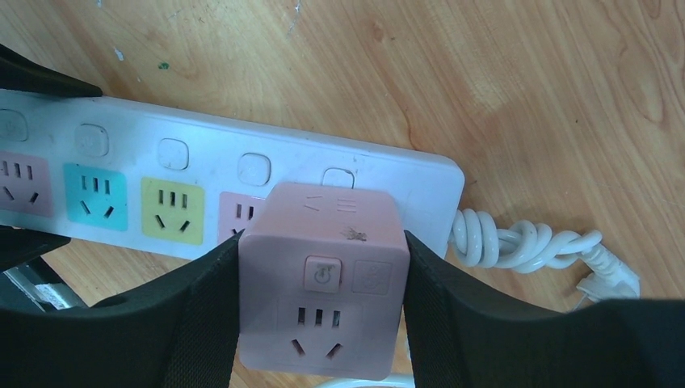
### Suppose the plug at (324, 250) slid a tiny bit left within the picture. Would its on-screen distance from the white power strip grow?
No

### In the camera image, the white power strip is absent from which side of the plug: right or left?
Right

### To stretch a string straight from the camera to one object, which needs the longer string, the white power strip or the plug?
The white power strip

